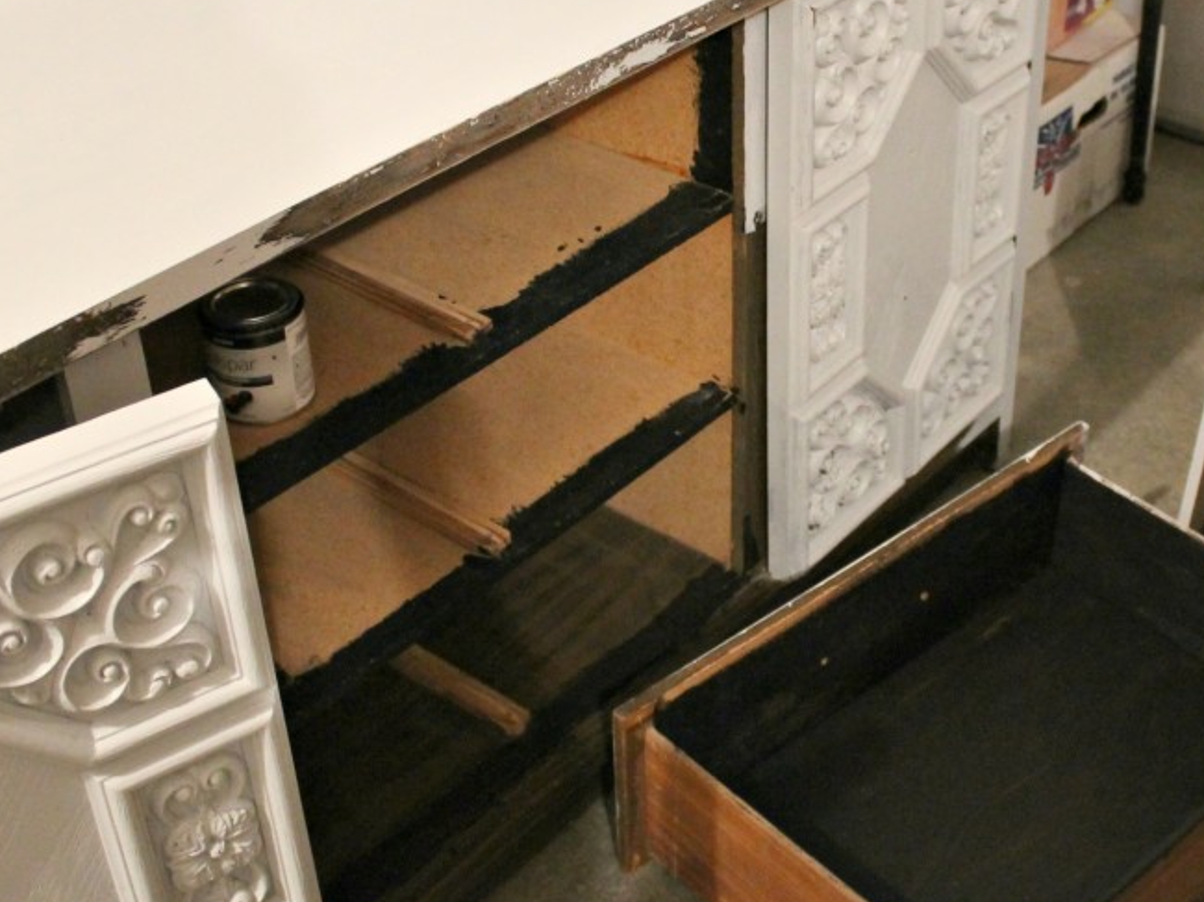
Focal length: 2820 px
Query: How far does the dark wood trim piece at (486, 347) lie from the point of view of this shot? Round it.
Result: 8 ft
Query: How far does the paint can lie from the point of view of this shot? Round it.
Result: 7 ft
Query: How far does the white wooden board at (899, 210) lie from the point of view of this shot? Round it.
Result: 9 ft
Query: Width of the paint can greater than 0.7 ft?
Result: No
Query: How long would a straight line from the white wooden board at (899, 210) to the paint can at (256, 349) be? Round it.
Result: 2 ft
